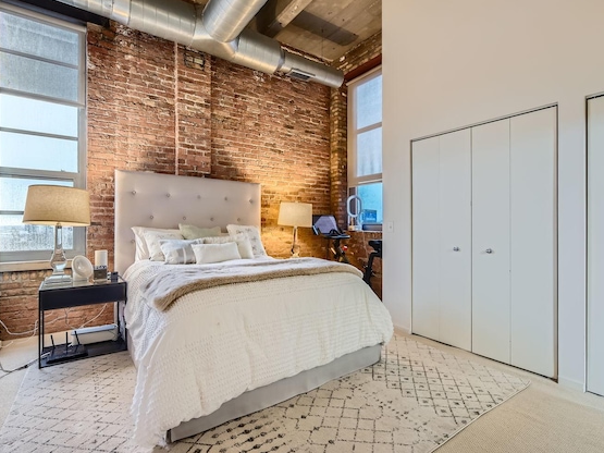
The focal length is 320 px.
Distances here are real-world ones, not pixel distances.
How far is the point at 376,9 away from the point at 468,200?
2893 millimetres

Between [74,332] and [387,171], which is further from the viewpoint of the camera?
[387,171]

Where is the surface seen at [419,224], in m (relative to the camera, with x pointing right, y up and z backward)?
(1.20, 0.02, -3.37)

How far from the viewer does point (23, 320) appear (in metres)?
3.05

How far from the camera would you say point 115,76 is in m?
3.47

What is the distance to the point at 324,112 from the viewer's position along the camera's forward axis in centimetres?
537

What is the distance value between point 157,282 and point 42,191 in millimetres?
1353

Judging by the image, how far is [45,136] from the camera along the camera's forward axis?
3231mm

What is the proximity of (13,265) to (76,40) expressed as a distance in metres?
2.46

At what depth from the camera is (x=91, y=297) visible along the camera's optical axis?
2538 mm

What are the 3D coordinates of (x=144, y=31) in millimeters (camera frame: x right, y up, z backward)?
(-1617, 1999, -3191)

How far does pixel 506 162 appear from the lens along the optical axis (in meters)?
2.73

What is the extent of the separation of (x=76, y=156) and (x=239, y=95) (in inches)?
85.6

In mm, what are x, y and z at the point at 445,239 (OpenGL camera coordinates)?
(1373, -119, -3150)

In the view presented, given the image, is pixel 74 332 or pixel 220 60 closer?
pixel 74 332

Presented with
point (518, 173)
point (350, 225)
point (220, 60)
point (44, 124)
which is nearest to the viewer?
point (518, 173)

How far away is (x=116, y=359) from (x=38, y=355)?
2.08 feet

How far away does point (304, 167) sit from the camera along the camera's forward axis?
511cm

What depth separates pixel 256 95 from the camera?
14.9 feet

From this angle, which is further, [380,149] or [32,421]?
[380,149]

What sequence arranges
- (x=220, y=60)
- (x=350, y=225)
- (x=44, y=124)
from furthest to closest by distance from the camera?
(x=350, y=225)
(x=220, y=60)
(x=44, y=124)

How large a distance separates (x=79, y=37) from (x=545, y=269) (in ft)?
16.3

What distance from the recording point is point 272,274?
216 cm
